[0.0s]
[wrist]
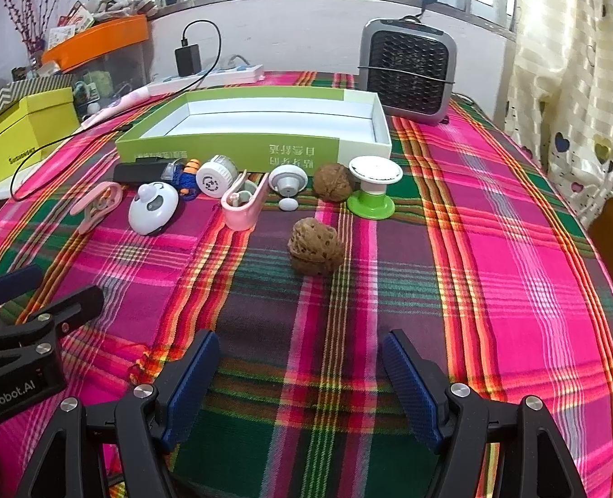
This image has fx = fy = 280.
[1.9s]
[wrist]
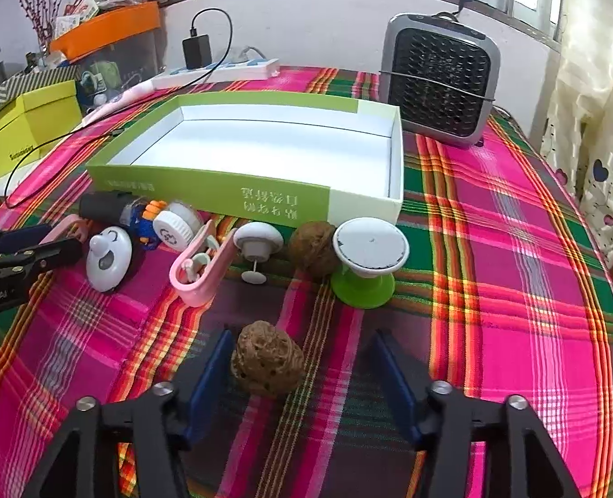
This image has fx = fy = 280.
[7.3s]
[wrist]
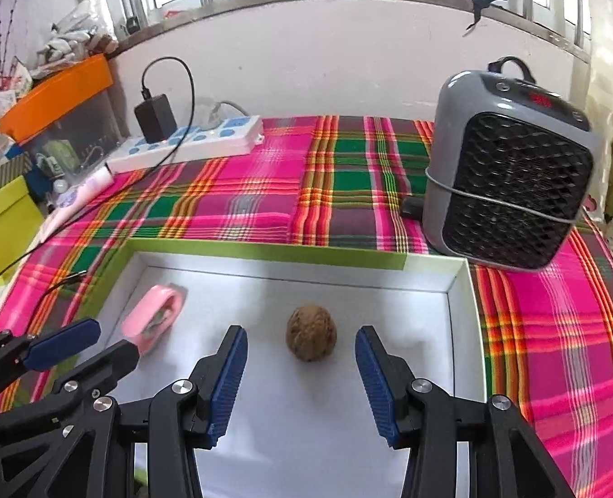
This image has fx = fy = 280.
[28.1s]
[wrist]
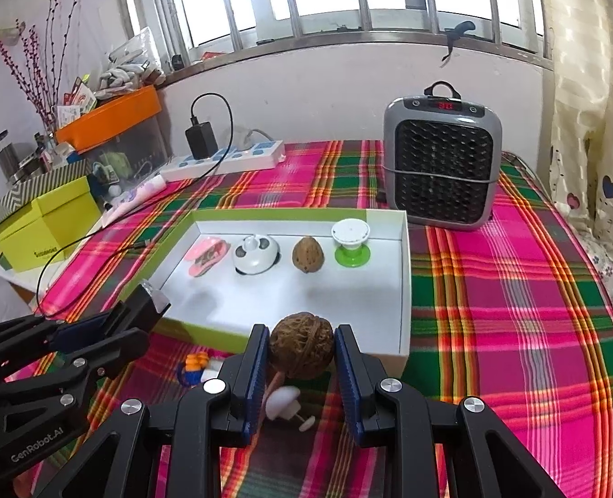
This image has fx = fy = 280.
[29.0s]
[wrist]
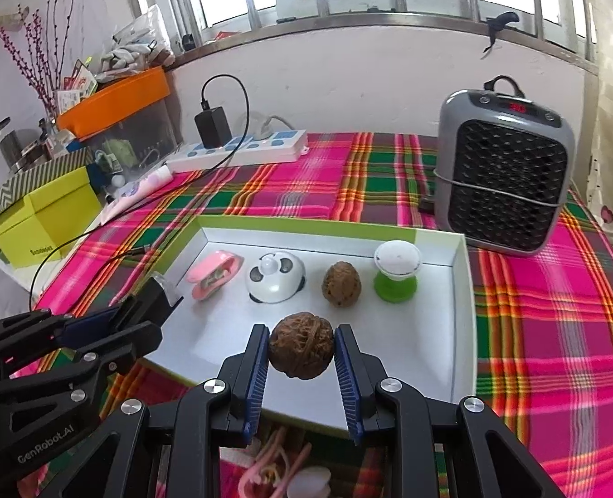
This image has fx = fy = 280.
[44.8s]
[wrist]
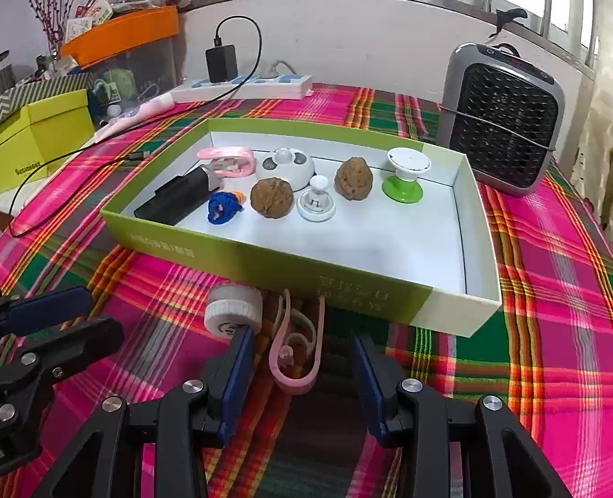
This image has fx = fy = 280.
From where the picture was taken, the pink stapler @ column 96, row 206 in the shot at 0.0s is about 6.7 in away.
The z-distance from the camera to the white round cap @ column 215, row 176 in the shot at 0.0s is 7.0 in.
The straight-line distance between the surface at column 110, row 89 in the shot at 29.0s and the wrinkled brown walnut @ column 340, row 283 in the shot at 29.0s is 20.6 in.
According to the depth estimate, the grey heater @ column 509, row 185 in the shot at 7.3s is 4.9 in from the camera.
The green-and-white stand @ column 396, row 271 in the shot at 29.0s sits 6.8 in from the camera.
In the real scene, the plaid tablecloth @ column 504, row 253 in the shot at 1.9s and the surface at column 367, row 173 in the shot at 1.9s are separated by 4.6 in, point to point.
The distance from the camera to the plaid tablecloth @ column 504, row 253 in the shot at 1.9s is 6.2 in.
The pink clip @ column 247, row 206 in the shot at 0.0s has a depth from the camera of 6.2 in.
